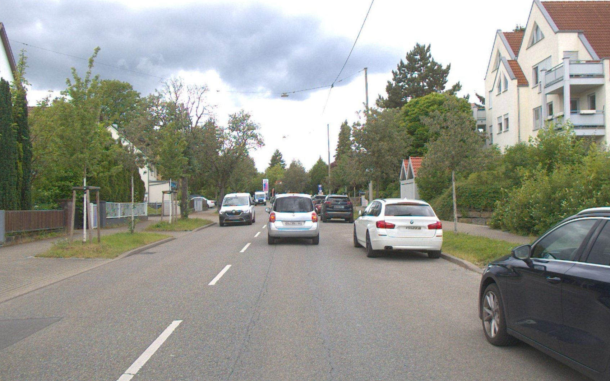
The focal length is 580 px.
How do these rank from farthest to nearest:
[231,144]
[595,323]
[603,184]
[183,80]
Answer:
[231,144] → [183,80] → [603,184] → [595,323]

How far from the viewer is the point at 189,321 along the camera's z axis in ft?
24.0

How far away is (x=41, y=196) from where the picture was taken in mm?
23241

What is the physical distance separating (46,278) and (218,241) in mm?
9321

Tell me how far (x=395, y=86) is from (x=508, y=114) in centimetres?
2484

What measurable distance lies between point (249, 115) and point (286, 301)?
153 ft

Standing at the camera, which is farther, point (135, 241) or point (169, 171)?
point (169, 171)

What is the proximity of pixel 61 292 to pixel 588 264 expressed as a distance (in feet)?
29.1

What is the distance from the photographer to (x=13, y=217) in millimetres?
18981

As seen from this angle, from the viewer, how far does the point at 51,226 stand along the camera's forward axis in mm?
21951

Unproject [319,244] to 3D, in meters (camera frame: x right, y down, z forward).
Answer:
(0.47, 1.60, 18.06)

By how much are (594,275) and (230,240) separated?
18.1 meters

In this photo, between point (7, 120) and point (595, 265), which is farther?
point (7, 120)

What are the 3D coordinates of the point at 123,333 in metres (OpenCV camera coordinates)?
(-2.17, 1.62, 6.90)

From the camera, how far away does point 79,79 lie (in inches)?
670

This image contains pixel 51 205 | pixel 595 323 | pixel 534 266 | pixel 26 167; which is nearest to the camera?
pixel 595 323

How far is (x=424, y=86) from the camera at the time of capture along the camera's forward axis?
67.4 meters

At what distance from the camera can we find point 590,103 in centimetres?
3441

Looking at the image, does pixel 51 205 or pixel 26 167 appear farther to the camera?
pixel 51 205

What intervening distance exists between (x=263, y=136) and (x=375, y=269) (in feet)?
134

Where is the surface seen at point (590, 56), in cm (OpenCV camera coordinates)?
(1669, -745, 3411)

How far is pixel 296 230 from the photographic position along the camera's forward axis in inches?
694

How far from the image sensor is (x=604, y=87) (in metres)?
32.6
